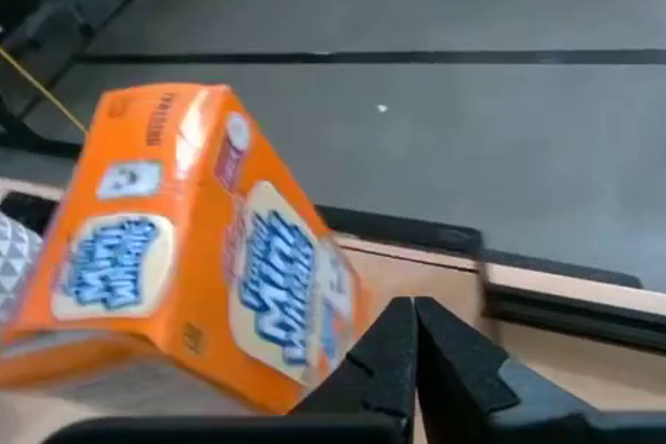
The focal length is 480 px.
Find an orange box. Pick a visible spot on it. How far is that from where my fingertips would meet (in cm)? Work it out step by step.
Where the fingertips would meet: pixel (415, 317), depth ≈ 10.9 cm
Orange box: pixel (193, 301), depth ≈ 8.7 cm
Forward = object depth − fingertip depth = 8.7 − 10.9 = -2.2 cm
Right of the fingertips ≈ -4.3 cm
Down from the fingertips ≈ -0.7 cm
Straight-line distance = √(forward² + right² + down²) = √((-2.2)² + (-4.3)² + (-0.7)²) = 4.9 cm
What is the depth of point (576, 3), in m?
1.768
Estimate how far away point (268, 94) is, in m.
2.037
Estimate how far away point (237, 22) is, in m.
2.464
